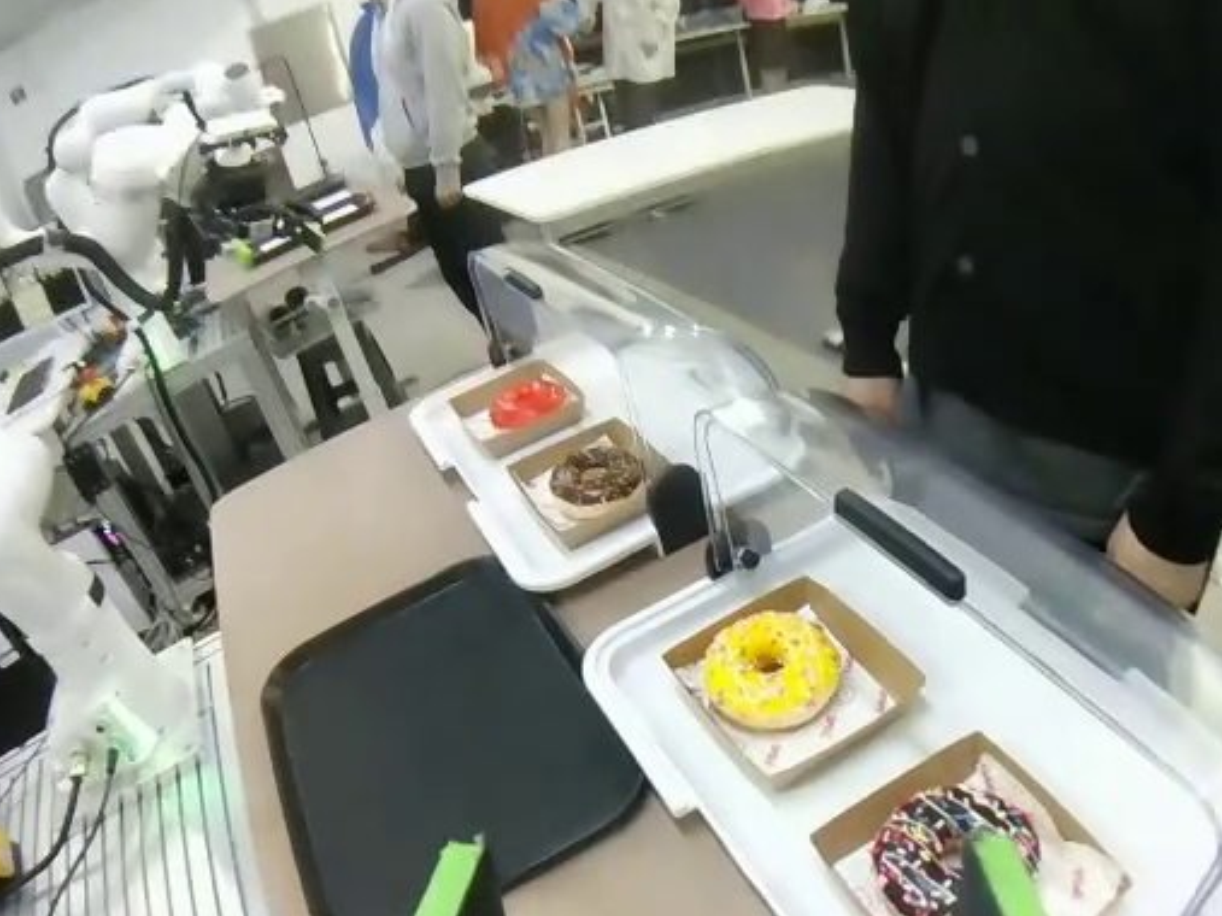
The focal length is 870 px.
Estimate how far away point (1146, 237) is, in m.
0.522
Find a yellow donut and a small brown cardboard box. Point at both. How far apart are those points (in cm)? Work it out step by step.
Yellow donut: at (772, 666), depth ≈ 61.3 cm
Small brown cardboard box: at (864, 642), depth ≈ 60.2 cm
Offset in the image plane ≈ 6.6 cm
Depth offset = 61.3 - 60.2 = 1.1 cm
Distance = √(offset in the image plane² + depth offset²) = √(6.6² + 1.1²) = 6.7 cm
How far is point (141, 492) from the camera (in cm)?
217.7
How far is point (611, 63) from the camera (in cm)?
334.7
